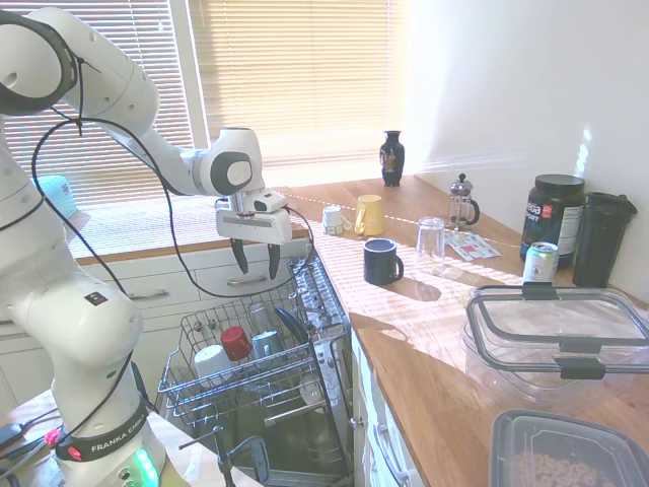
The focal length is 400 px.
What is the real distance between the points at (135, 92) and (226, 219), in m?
0.409
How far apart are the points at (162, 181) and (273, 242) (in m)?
0.265
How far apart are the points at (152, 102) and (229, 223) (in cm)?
38.1
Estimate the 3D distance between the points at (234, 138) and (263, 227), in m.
0.202
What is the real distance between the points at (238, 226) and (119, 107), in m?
0.407
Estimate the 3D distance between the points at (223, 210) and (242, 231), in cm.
6.9
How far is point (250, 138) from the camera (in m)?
0.837
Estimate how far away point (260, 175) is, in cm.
87.6
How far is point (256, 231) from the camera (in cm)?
90.9
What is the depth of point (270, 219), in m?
0.873
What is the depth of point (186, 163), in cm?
78.2
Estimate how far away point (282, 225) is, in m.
0.872
